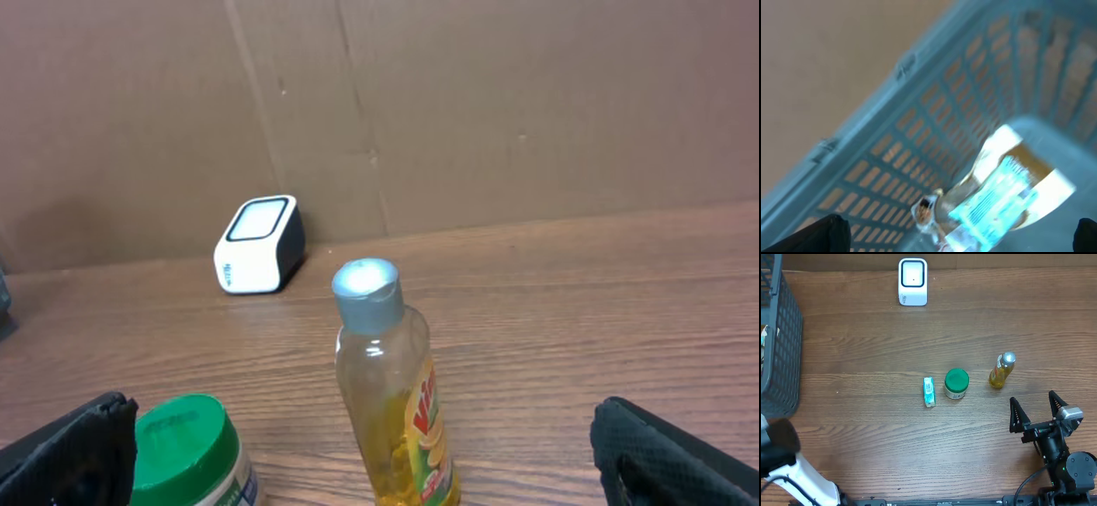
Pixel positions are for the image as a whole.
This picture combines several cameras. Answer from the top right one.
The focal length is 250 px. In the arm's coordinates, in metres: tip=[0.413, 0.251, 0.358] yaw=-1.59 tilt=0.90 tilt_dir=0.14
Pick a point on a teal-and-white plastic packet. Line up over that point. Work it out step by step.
Teal-and-white plastic packet: pixel (994, 199)
Where the gripper would land: (997, 248)
Error right in the picture ≈ 0.001 m
Error up in the picture ≈ 0.067 m
Picture right, in the arm's axes = (cos(yaw), sin(yaw)) = (cos(-1.59), sin(-1.59)) = (-0.019, -1.000)
Picture up, in the arm's axes = (-sin(yaw), cos(yaw)) = (1.000, -0.019)
Move = error right × picture right + error up × picture up = 0.001 × (-0.019, -1.000) + 0.067 × (1.000, -0.019) = (0.067, -0.002) m
Target = tip + move = (0.413, 0.251) + (0.067, -0.002) = (0.480, 0.249) m
Distance to move = √(0.067² + (-0.002)²) = 0.067 m
Lined up already (within 0.02 m)? 0.067 ≥ 0.02, so no
